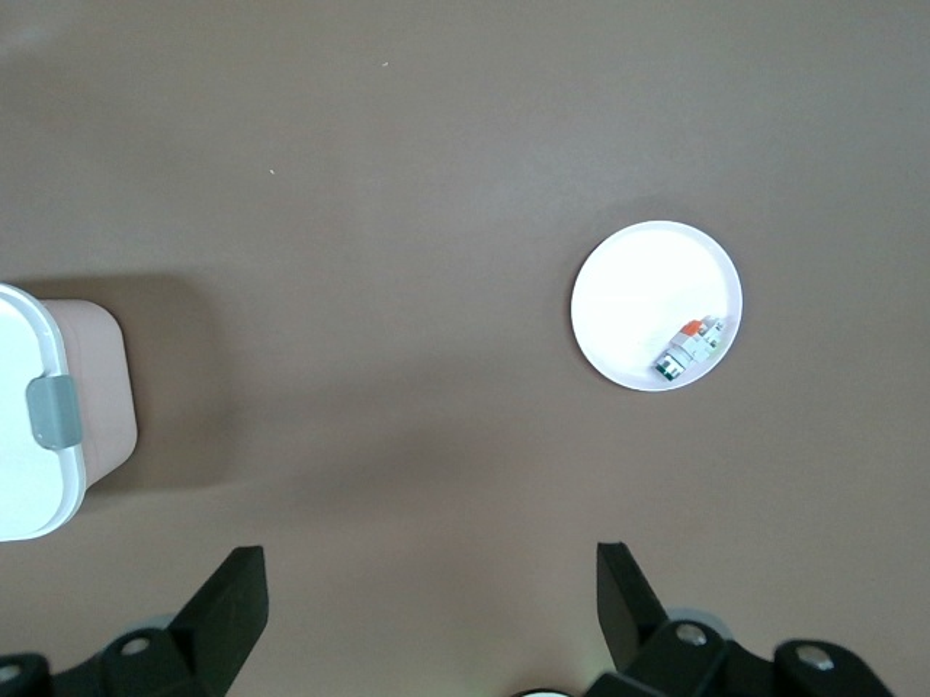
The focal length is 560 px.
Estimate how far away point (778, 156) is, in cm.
59.7
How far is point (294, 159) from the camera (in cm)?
60.7
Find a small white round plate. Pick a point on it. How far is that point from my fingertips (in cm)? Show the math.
Where the fingertips would meet: at (431, 555), depth ≈ 16.4 cm
Small white round plate: at (657, 276), depth ≈ 61.5 cm
Forward = object depth − fingertip depth = 61.5 − 16.4 = 45.1 cm
Right of the fingertips ≈ 21.8 cm
Down from the fingertips ≈ -14.1 cm
Straight-line distance = √(forward² + right² + down²) = √(45.1² + 21.8² + (-14.1)²) = 52.0 cm
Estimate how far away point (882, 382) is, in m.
0.630
